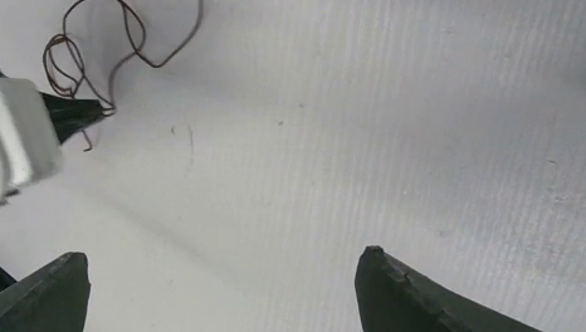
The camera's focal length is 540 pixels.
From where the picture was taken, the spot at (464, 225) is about 24.8 cm away.
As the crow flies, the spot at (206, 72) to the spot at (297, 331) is 16.3 cm.
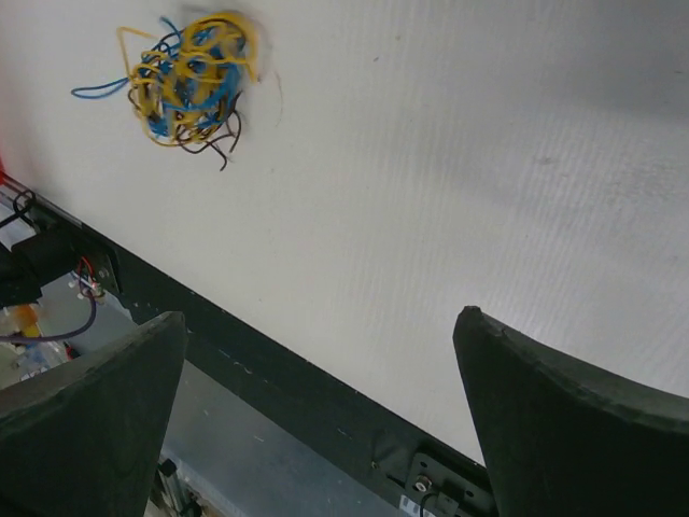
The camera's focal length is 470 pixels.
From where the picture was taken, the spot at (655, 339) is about 23.0 cm away.
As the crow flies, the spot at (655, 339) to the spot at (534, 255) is 6.8 cm.
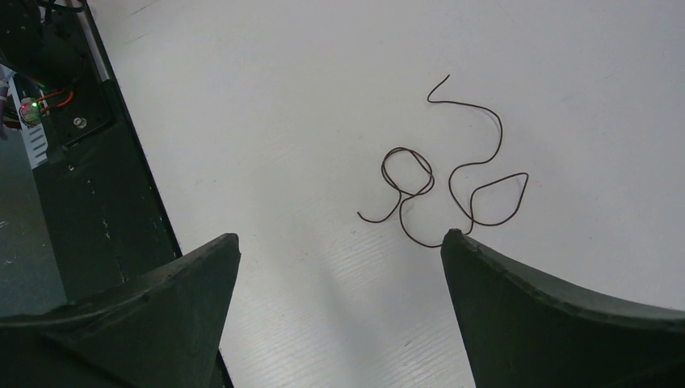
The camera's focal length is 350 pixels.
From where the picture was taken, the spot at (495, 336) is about 9.6 cm away.
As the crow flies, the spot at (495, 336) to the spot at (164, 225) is 37.3 cm.
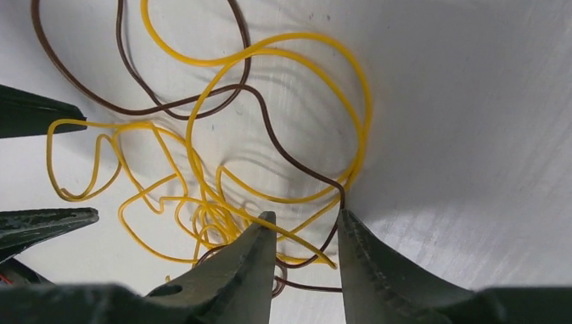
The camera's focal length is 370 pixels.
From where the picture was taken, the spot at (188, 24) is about 13.5 cm away.
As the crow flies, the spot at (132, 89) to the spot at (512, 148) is 15.5 cm.
